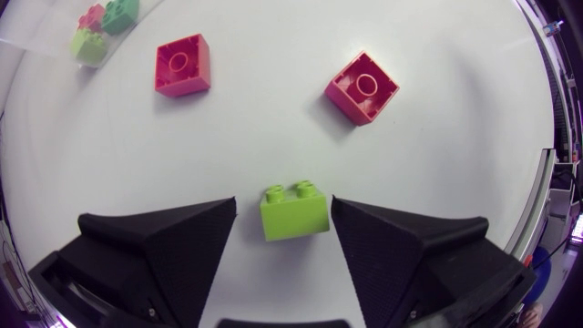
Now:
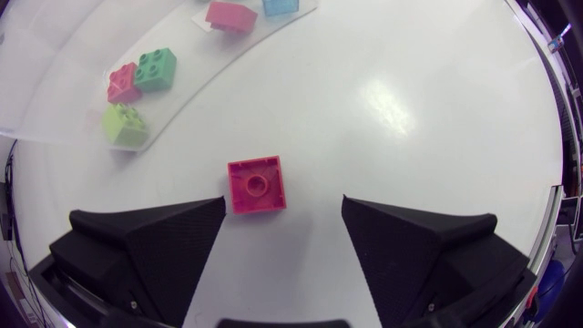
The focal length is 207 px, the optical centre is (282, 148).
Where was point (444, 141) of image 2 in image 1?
[400, 43]
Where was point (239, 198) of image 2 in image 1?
[160, 76]
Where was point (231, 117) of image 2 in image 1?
[174, 22]
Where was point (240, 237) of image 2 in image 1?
[167, 127]
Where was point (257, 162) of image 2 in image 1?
[182, 43]
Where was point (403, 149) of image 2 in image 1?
[345, 40]
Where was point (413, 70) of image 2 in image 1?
out of view
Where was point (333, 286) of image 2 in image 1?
[265, 190]
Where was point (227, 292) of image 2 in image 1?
[154, 197]
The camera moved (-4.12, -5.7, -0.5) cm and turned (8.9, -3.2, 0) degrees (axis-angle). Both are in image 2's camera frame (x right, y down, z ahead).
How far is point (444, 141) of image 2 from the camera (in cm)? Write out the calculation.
Match in image 1: (400, 43)
Lens distortion: too large to triangulate
Depth ≈ 14.0 cm
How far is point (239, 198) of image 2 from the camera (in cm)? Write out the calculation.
Match in image 1: (160, 76)
Lens distortion: too large to triangulate
Depth ≈ 12.2 cm
